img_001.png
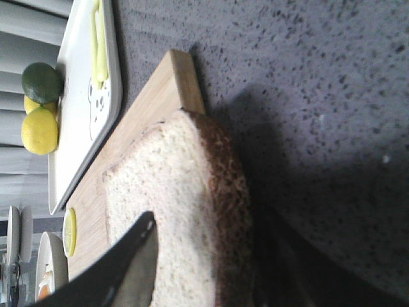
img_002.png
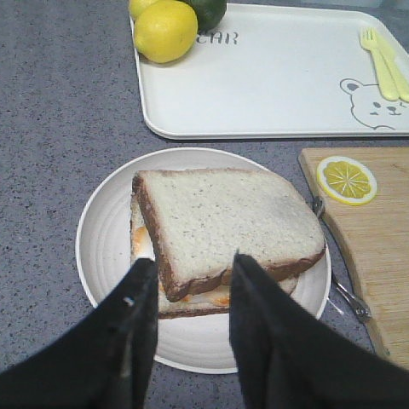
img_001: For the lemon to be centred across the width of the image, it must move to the right.
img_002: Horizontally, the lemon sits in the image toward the right.
